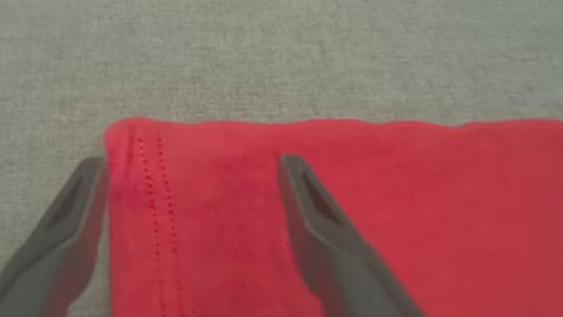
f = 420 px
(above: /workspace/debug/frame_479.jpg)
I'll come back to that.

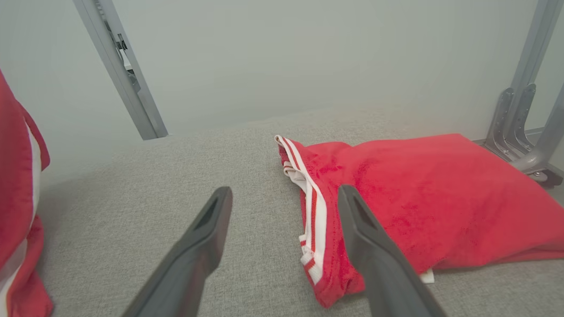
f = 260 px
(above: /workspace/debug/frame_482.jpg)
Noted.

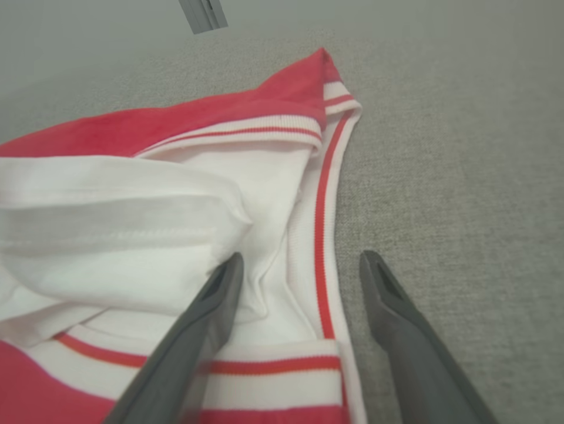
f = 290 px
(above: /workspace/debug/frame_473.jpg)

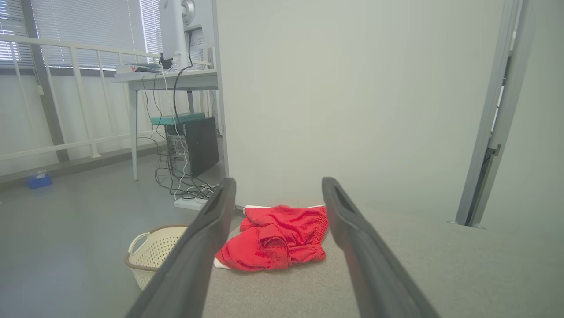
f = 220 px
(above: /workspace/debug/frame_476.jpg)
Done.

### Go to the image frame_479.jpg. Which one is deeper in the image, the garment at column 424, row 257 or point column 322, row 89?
The farther one is point column 322, row 89.

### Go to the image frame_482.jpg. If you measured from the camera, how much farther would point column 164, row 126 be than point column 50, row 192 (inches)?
About 15.9 inches.

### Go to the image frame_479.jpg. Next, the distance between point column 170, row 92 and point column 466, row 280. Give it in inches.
4.2 inches or so.

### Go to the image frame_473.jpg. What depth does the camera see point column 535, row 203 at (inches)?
Somewhere near 3.8 inches.

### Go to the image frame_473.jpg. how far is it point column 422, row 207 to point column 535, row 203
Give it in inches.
Looks like 1.5 inches.

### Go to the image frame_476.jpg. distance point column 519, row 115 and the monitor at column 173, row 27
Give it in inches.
Close to 59.4 inches.

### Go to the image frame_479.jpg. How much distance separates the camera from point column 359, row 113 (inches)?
6.3 inches or so.

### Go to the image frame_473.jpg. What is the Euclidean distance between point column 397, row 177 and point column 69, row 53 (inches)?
Roughly 28.8 inches in a straight line.

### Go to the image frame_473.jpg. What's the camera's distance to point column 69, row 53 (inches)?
That's 23.1 inches.

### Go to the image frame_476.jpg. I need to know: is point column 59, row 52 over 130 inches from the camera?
No

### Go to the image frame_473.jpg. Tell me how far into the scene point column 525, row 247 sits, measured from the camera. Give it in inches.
Looks like 3.6 inches.

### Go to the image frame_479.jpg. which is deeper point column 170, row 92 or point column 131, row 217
Farther: point column 170, row 92

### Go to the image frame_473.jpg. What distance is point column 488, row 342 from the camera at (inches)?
Around 3.1 inches.

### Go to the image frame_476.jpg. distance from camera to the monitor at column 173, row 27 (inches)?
The depth is 45.9 inches.

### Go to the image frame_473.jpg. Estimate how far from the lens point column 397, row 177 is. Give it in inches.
It's about 4.7 inches away.

